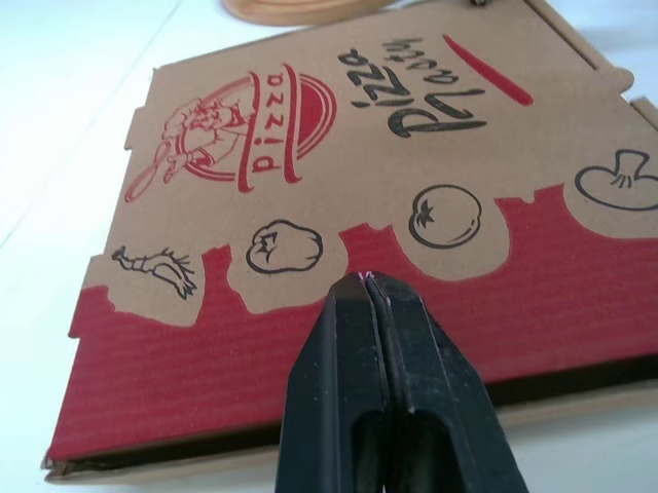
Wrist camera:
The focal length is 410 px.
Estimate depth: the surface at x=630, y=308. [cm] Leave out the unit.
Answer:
9.2
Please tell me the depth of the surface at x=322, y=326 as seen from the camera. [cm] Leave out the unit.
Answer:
7.4
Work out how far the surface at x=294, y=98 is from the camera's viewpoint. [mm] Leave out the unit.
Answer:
169
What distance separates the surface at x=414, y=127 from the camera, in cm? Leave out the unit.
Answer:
14.2
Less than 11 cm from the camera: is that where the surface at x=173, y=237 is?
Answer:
no
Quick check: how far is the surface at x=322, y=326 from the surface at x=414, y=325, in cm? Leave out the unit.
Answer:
1.7
